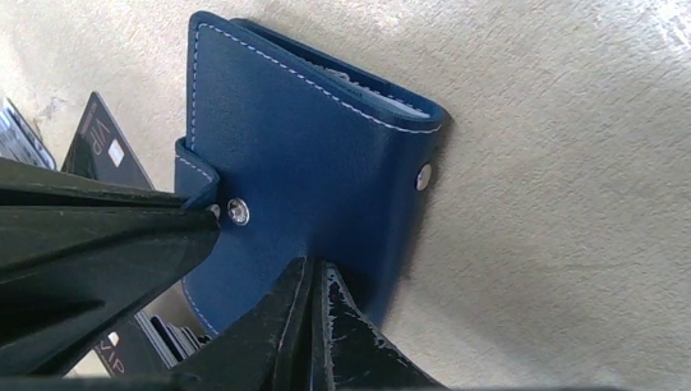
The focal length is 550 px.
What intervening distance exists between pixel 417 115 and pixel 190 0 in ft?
0.301

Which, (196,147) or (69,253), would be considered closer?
(69,253)

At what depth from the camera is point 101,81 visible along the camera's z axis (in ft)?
0.725

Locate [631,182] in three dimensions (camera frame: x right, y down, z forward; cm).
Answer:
(5.5, -0.3, 10.5)

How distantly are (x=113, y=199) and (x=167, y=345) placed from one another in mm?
95

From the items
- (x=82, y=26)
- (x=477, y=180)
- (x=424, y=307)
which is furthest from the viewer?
(x=82, y=26)

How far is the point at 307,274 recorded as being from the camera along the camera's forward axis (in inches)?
5.28

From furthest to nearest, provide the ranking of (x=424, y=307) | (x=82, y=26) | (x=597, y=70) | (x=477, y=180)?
(x=82, y=26)
(x=424, y=307)
(x=477, y=180)
(x=597, y=70)

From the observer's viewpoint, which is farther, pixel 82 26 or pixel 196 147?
pixel 82 26

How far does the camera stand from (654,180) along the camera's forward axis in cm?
10.3

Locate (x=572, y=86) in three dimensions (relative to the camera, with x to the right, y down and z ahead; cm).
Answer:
(4.5, -2.1, 10.7)

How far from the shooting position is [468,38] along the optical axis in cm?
11.8

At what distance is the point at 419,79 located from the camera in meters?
0.128

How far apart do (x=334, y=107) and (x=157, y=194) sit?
0.185 ft

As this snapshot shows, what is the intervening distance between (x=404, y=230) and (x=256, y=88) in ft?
0.172

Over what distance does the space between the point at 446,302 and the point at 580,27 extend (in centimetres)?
7.3

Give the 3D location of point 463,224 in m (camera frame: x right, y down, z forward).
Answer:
(0.028, 0.007, 0.132)

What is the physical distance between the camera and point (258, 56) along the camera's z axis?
0.137 meters

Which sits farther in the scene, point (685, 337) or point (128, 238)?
point (128, 238)

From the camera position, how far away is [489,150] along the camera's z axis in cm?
12.2

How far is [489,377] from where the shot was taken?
14.1 cm

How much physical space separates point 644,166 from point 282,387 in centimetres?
7.7

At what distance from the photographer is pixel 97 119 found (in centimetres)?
23.2
